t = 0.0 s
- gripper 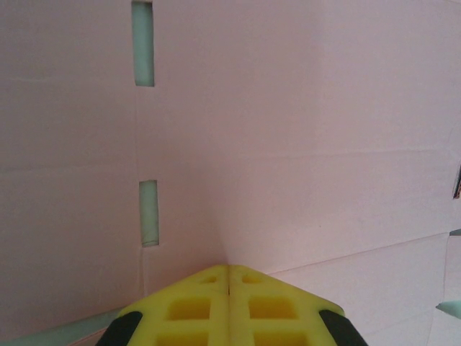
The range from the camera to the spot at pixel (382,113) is 10.8 centimetres.
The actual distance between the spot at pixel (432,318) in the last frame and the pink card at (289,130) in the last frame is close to 14.5 centimetres.
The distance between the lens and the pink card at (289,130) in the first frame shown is 9.4 centimetres.
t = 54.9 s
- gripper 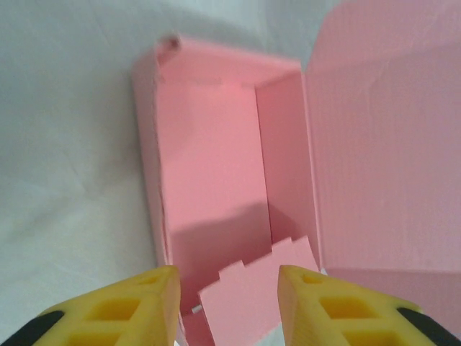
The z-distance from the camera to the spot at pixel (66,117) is 13.3 centimetres.
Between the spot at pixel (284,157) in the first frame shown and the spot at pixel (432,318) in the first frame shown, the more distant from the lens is the spot at pixel (432,318) in the first frame shown.
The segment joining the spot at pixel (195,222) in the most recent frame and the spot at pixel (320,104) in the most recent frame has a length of 11.4 centimetres.
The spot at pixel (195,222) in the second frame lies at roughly 18.1 centimetres from the camera.
